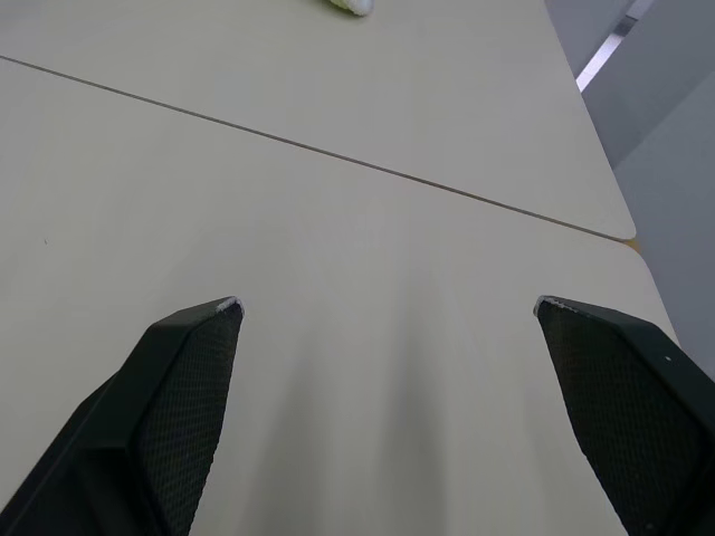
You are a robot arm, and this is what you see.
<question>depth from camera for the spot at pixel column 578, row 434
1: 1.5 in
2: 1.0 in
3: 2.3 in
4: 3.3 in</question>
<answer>4</answer>
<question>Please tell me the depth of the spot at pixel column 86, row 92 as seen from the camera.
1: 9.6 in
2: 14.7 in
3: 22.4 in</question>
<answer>1</answer>
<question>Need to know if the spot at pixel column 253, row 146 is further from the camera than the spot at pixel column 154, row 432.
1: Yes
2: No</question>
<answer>1</answer>
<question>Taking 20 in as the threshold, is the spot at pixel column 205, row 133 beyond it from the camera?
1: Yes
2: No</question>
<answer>2</answer>
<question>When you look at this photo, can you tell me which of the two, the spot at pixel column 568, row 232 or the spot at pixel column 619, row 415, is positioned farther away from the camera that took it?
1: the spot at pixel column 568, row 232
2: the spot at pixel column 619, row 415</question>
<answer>1</answer>
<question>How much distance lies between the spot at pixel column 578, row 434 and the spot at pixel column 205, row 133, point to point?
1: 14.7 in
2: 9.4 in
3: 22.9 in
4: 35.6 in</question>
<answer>2</answer>
